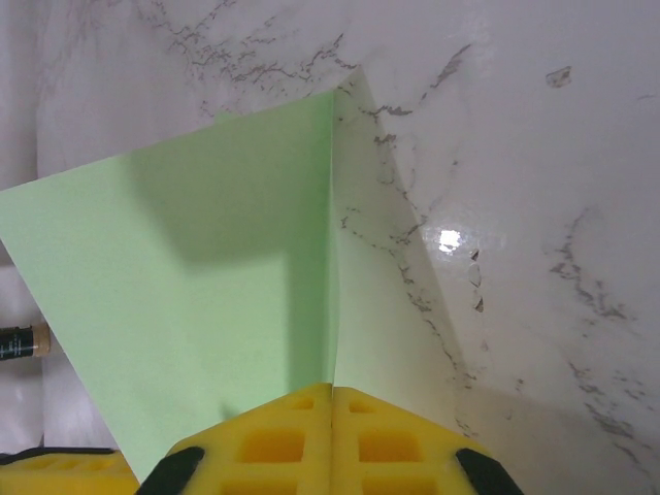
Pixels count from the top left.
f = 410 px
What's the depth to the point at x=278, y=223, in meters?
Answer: approx. 0.116 m
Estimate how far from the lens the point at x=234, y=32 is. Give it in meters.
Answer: approx. 0.149 m
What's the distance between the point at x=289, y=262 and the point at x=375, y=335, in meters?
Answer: approx. 0.033 m
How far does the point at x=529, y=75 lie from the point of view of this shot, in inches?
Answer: approx. 2.9 in
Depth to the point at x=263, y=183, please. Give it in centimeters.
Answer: approx. 11.4 cm
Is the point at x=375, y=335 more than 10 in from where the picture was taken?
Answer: no
